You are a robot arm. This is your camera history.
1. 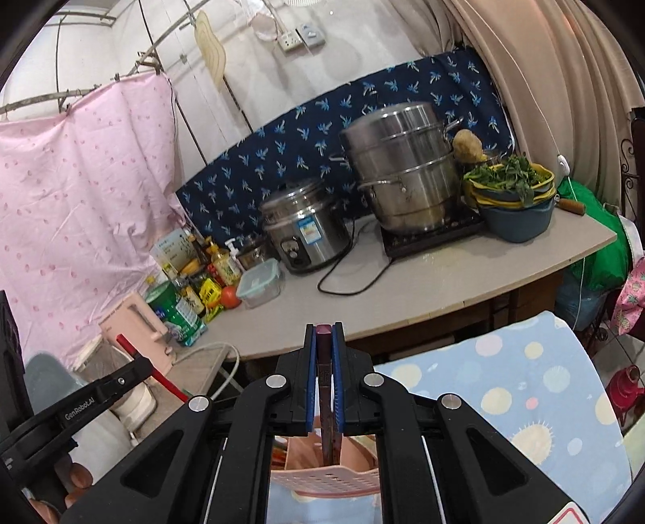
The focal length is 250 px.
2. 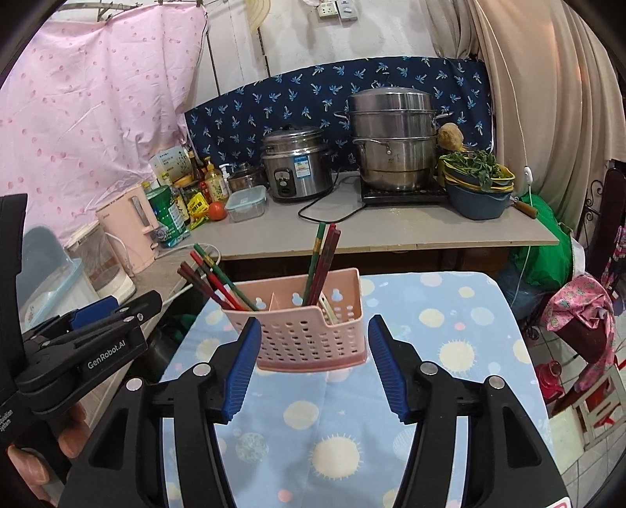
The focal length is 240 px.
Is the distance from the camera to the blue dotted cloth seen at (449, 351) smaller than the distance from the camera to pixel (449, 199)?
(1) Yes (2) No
(1) Yes
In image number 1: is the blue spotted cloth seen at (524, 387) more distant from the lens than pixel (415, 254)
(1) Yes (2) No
(2) No
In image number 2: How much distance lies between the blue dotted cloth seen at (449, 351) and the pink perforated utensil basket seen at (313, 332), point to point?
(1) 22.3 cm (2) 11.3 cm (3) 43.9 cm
(1) 22.3 cm
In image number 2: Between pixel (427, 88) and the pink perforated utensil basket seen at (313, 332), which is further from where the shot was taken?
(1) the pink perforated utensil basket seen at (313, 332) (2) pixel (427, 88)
(2) pixel (427, 88)
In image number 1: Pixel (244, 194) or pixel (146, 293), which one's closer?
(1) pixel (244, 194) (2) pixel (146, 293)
(2) pixel (146, 293)
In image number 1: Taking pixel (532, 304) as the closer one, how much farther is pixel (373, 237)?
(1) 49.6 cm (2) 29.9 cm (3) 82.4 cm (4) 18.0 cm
(2) 29.9 cm
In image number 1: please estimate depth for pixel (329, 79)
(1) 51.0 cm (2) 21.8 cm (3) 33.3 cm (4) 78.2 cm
(4) 78.2 cm
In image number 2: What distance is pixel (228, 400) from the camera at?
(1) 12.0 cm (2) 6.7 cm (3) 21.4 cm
(2) 6.7 cm
